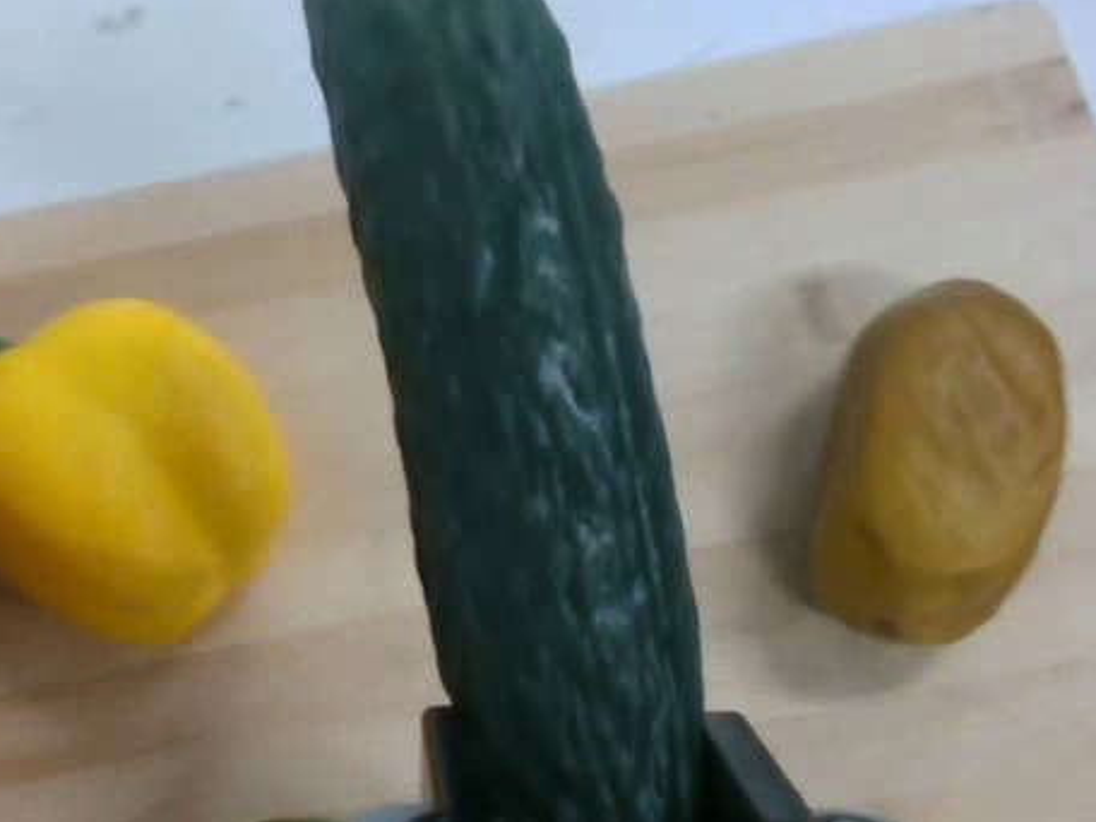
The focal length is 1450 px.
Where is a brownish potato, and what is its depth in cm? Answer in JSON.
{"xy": [936, 462], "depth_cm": 33.0}
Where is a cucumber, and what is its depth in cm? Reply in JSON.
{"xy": [527, 433], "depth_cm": 15.1}
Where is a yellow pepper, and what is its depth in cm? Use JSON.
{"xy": [118, 462], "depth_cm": 32.5}
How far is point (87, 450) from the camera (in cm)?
32.5
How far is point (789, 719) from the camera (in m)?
0.371
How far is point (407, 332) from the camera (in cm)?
15.6
